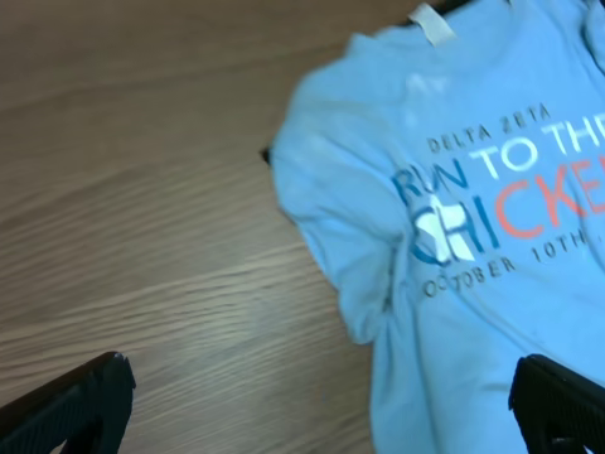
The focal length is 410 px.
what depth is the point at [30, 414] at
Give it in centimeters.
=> Roughly 6.6 centimeters from the viewpoint.
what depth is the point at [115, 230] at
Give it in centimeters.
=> Roughly 39.8 centimeters from the viewpoint.
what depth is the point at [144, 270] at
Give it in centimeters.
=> Roughly 39.0 centimeters from the viewpoint.
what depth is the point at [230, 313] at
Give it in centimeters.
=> Roughly 38.2 centimeters from the viewpoint.
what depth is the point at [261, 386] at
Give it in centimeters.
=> Roughly 36.8 centimeters from the viewpoint.
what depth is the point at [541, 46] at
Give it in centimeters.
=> Roughly 43.9 centimeters from the viewpoint.
